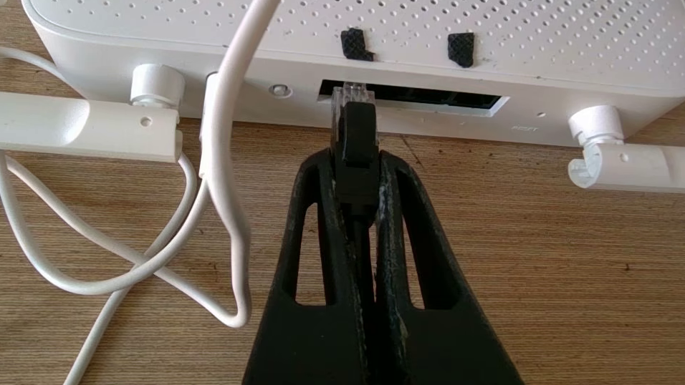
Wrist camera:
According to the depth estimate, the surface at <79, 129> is twelve centimetres from the camera.
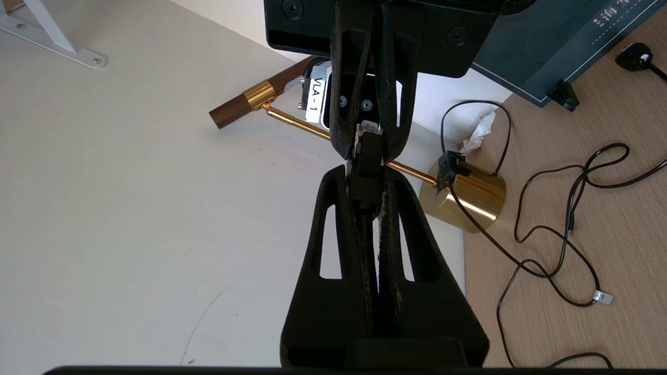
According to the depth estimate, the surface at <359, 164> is twelve centimetres from the camera.
